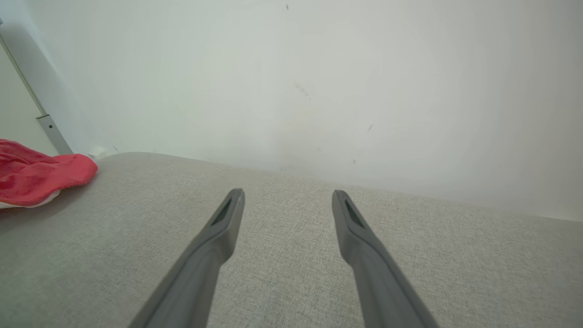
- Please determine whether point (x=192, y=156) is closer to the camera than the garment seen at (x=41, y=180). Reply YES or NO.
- NO
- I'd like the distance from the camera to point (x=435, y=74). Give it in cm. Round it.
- 40 cm
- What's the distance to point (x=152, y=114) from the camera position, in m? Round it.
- 0.76 m
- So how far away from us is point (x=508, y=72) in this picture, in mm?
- 358 mm
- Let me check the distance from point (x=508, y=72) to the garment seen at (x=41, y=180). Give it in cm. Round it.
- 77 cm
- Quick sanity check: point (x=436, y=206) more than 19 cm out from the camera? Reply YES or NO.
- YES
